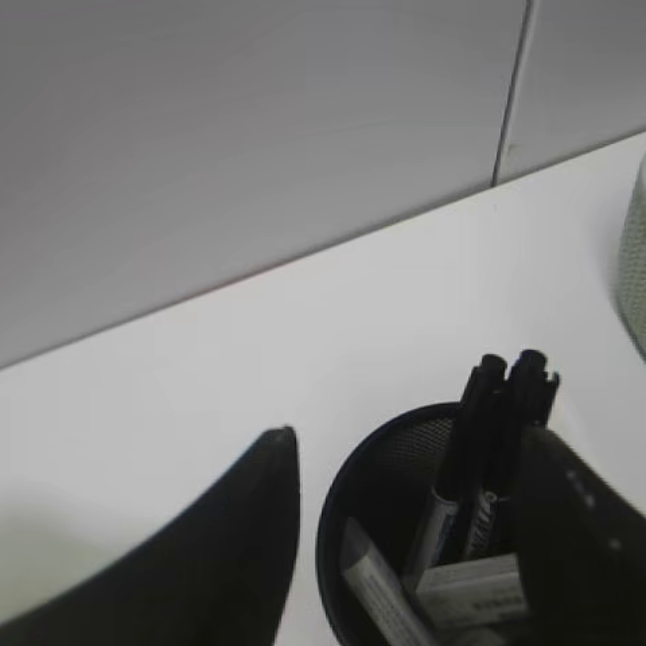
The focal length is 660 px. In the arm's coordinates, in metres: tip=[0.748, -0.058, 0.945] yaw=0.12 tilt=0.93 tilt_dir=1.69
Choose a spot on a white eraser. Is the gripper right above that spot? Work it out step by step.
White eraser: pixel (469, 586)
Where the gripper would land: (400, 579)
Error right in the image ≈ 0.020 m
Error up in the image ≈ -0.002 m
Image right, in the arm's axes = (cos(yaw), sin(yaw)) = (cos(0.12), sin(0.12)) = (0.993, 0.120)
Image up, in the arm's axes = (-sin(yaw), cos(yaw)) = (-0.120, 0.993)
Move = error right * image right + error up * image up = 0.020 * (0.993, 0.120) + (-0.002) * (-0.120, 0.993) = (0.020, 0.000) m
New position = tip + move = (0.748, -0.058) + (0.020, 0.000) = (0.768, -0.058) m
Distance to move = sqrt(0.020^2 + 0.000^2) = 0.02000 m
Lined up (within 0.02 m)? 0.02000 >= 0.02, so no
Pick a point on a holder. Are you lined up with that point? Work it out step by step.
Holder: pixel (366, 499)
Where the gripper would land: (400, 579)
Error right in the image ≈ -0.010 m
Error up in the image ≈ 0.020 m
Image right, in the arm's axes = (cos(yaw), sin(yaw)) = (cos(0.12), sin(0.12)) = (0.993, 0.120)
Image up, in the arm's axes = (-sin(yaw), cos(yaw)) = (-0.120, 0.993)
Move = error right * image right + error up * image up = -0.010 * (0.993, 0.120) + 0.020 * (-0.120, 0.993) = (-0.012, 0.019) m
New position = tip + move = (0.748, -0.058) + (-0.012, 0.019) = (0.736, -0.039) m
Distance to move = sqrt((-0.012)^2 + 0.019^2) = 0.022 m
Lined up (within 0.02 m)? 0.022 >= 0.02, so no
